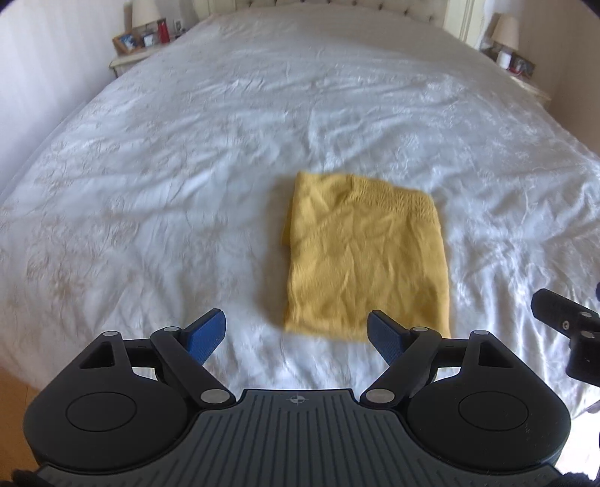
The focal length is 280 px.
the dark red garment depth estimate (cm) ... not in view
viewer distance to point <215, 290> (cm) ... 31.2
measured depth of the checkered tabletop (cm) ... no checkered tabletop in this image
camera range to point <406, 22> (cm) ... 103.1
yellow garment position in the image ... <364, 259>
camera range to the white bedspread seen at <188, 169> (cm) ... 43.1
